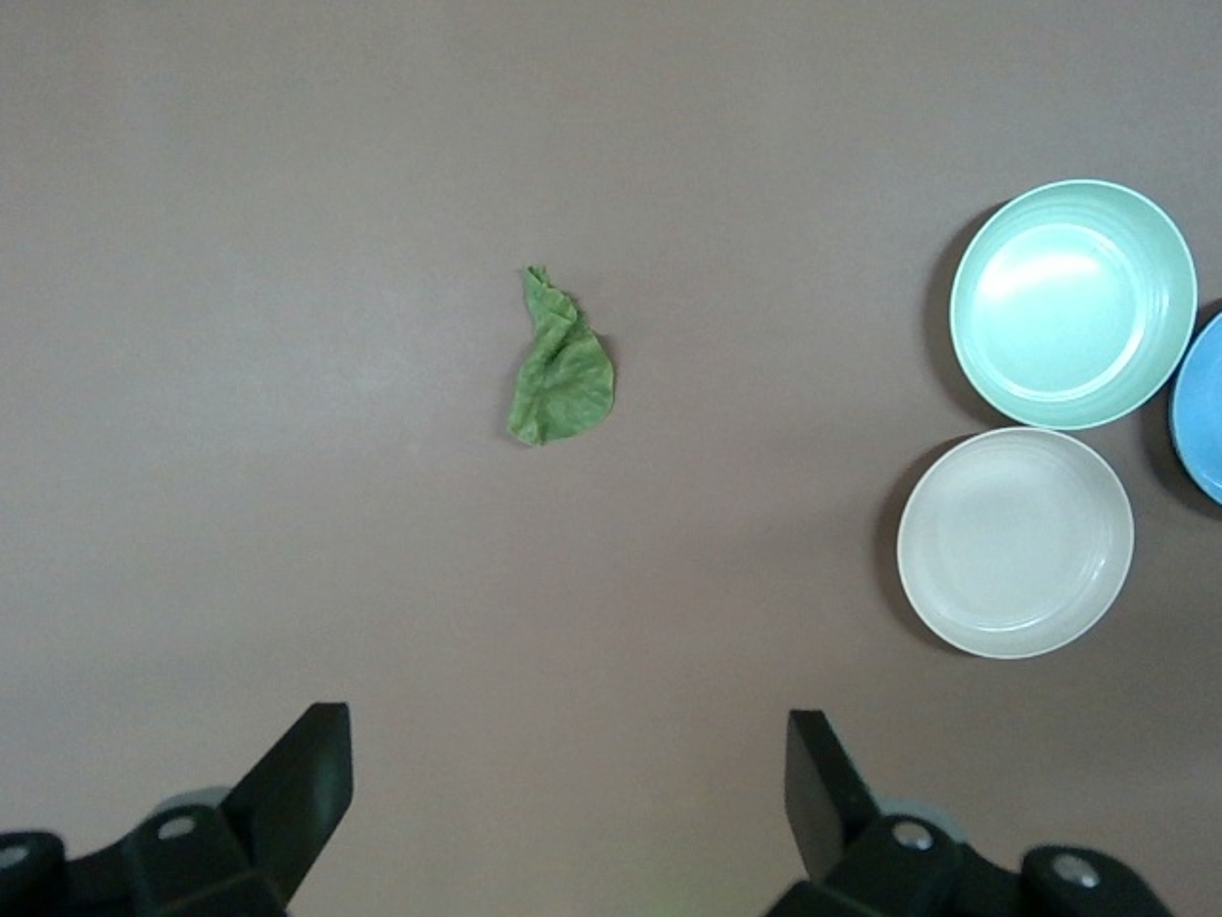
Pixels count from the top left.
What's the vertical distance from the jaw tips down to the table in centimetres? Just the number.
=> 47
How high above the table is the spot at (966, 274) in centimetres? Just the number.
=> 2
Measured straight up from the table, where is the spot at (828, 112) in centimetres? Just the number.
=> 0
